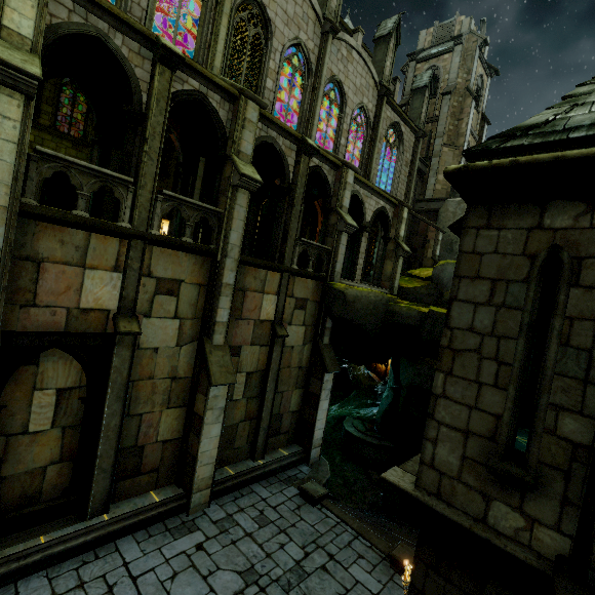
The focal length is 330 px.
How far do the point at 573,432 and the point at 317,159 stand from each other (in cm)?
1394

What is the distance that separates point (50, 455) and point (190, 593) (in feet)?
16.4

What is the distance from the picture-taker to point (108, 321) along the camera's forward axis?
930 cm

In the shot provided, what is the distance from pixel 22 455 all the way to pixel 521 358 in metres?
11.0

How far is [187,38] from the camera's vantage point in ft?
83.1

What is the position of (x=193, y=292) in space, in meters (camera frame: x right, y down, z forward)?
(-3.45, -0.16, 11.01)

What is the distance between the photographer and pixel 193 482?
35.4 feet

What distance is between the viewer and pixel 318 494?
12.4 metres

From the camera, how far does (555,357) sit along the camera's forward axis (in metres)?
3.45

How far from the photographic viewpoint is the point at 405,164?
25.9 meters

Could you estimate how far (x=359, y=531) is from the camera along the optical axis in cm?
1130

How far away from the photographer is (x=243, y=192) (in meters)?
11.2

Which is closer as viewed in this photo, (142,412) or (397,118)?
(142,412)

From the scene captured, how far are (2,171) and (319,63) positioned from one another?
1610 cm

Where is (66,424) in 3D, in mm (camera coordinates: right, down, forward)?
(-6174, 3382, 8937)

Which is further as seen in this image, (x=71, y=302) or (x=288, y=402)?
(x=288, y=402)

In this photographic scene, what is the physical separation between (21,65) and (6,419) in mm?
7800

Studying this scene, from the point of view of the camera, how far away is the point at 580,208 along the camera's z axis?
3.43 m

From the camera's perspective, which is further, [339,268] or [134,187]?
[339,268]

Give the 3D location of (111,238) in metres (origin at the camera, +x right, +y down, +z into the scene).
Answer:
(-5.06, -1.61, 9.06)

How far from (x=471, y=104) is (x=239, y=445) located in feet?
103

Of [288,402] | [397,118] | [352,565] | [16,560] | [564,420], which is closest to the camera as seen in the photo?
[564,420]

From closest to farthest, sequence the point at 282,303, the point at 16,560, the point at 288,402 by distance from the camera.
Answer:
the point at 16,560 < the point at 282,303 < the point at 288,402
